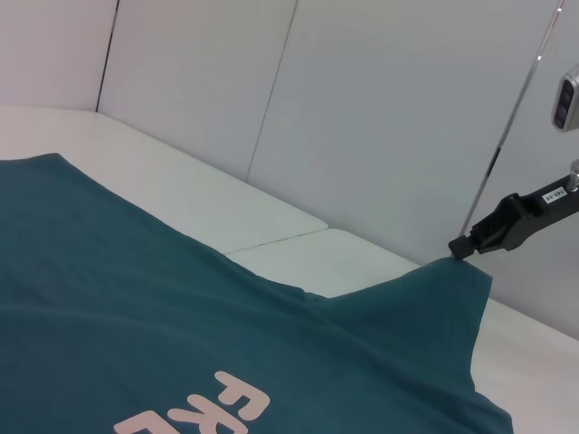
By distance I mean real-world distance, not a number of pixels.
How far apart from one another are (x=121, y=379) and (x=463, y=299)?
37.7 cm

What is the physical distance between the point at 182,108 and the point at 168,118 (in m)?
0.039

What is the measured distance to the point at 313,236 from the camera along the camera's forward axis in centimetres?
82.6

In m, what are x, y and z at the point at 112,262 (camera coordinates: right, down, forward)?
(-0.168, 0.041, 0.543)

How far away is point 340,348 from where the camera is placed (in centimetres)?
50.7

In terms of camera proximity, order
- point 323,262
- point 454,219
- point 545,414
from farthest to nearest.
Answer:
point 454,219 > point 323,262 > point 545,414

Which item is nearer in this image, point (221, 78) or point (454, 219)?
point (454, 219)

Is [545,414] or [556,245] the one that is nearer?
[545,414]

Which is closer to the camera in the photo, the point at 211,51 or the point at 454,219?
the point at 454,219

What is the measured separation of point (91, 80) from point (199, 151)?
0.272 m

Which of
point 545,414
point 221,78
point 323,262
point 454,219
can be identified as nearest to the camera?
point 545,414

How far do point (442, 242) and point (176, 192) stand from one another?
40.8cm

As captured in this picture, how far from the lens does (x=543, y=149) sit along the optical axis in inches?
29.72

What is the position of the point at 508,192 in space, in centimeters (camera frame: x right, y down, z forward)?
(31.7, -4.0, 78.4)

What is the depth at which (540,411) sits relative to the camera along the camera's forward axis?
525 mm

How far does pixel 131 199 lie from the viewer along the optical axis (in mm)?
732

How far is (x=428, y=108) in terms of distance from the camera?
0.824 m

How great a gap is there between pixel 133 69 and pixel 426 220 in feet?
2.131

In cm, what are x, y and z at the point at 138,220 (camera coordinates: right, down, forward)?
(-17.4, 0.0, 66.4)

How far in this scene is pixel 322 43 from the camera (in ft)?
2.950

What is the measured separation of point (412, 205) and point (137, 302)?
0.502m

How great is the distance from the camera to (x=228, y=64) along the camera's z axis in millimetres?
995

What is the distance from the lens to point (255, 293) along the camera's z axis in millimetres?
567
